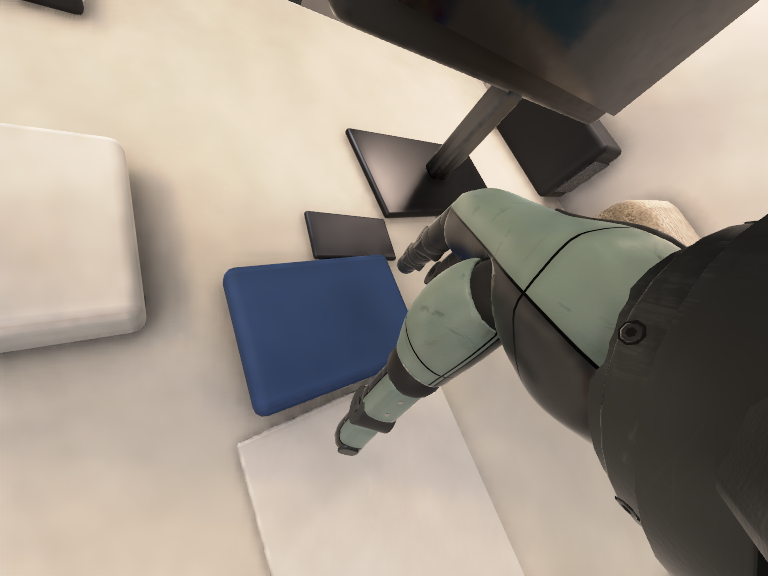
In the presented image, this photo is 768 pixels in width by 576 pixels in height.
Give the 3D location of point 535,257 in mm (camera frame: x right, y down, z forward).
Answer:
(35, -7, 70)

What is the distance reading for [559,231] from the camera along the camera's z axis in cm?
7.0

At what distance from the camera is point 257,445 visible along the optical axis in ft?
0.953

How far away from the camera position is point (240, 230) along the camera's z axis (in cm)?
38.6

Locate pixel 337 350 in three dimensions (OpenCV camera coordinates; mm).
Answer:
(-52, 70, 344)

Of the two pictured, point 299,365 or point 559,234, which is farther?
point 299,365

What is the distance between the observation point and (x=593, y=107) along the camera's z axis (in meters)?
0.622

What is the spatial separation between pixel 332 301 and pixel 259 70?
45.7 centimetres

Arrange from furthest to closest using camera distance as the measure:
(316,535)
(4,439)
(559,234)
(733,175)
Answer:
(733,175)
(316,535)
(4,439)
(559,234)

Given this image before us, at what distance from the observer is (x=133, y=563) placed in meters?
0.227

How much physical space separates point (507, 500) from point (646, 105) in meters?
1.003

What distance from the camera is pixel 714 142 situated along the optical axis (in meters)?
0.720

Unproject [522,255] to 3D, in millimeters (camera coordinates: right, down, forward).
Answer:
(33, -8, 74)

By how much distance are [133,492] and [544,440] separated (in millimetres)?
533

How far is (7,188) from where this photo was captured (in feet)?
0.801

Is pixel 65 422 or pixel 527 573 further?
pixel 527 573

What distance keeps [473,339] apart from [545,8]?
0.436 m

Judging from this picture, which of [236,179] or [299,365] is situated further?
[236,179]

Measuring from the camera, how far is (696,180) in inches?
29.65

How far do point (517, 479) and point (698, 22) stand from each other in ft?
2.423

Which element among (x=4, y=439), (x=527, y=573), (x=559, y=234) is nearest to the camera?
(x=559, y=234)

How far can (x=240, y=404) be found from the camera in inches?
12.00

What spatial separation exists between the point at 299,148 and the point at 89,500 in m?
0.481
